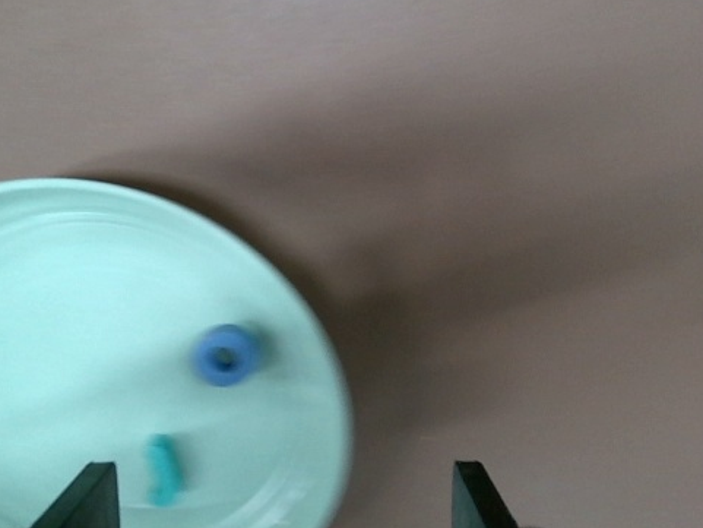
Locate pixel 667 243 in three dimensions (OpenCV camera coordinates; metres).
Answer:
(0.121, -0.008, 0.222)

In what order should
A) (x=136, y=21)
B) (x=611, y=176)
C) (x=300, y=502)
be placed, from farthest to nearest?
(x=300, y=502)
(x=611, y=176)
(x=136, y=21)

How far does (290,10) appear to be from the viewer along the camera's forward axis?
19.0 centimetres

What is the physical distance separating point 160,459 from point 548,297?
0.173 m

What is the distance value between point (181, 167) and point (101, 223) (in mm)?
36

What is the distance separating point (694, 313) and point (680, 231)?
0.118 feet

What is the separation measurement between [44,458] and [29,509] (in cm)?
2.6

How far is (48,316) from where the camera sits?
217mm

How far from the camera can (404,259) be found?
0.722 feet

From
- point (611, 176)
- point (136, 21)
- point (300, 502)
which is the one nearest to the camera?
point (136, 21)

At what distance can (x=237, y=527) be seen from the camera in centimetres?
24.3

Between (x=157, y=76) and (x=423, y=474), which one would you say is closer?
(x=157, y=76)

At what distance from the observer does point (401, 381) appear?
0.237 m

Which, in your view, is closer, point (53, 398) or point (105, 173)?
point (105, 173)

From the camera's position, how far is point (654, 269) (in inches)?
8.86

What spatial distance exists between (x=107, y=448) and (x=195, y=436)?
0.128ft

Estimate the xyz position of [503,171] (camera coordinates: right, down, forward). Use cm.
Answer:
(5.6, -3.4, 21.1)

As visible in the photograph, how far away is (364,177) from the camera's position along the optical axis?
209 millimetres

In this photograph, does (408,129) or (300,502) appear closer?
(408,129)

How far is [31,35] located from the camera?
0.189 m

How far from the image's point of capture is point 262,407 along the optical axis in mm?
231

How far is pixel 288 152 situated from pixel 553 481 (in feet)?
0.604

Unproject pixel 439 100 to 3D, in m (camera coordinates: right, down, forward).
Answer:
(0.031, -0.058, 0.202)
